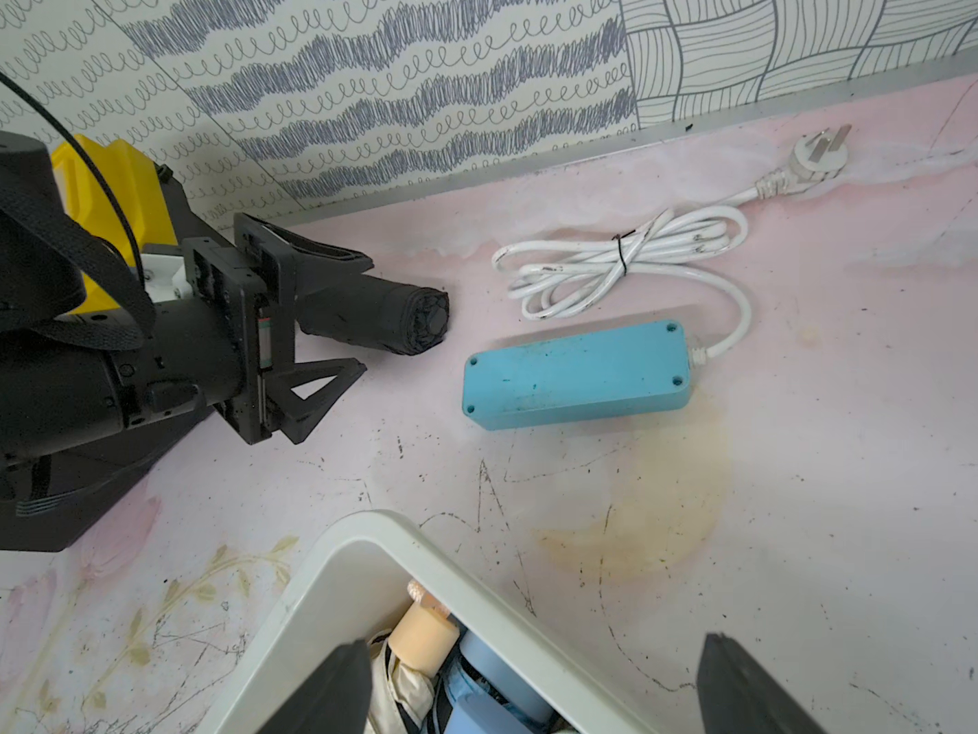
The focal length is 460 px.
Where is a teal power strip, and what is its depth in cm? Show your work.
Position in the image: (611, 373)
Opposite edges: (463, 390), (689, 362)
Span in pixels = √((689 - 463)² + (390 - 362)²) = 228 px
True span ≈ 15.9 cm
Distance from the camera = focal length × true span / span in pixels = 460 × 15.9 / 228 = 32.1 cm
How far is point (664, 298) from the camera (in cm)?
34.5
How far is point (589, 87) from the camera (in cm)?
40.1
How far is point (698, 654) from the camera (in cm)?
26.3
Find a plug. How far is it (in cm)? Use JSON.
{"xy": [817, 161], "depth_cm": 31.0}
